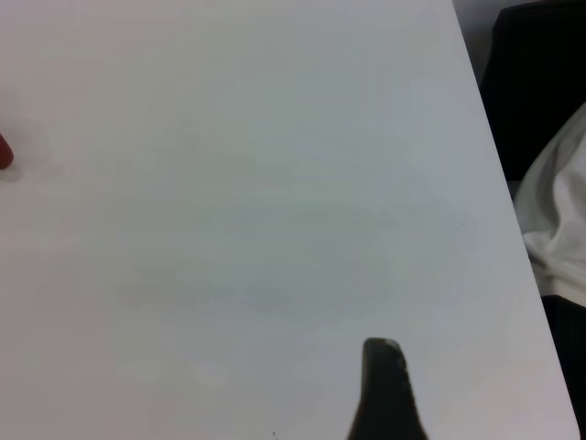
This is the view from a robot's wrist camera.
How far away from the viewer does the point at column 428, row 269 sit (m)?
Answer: 0.520 m.
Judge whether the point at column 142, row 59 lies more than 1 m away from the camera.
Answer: No.
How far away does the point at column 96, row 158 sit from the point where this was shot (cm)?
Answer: 55.3 cm.
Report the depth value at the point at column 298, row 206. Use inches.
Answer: 21.4 in.
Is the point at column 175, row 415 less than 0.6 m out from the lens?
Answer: Yes.
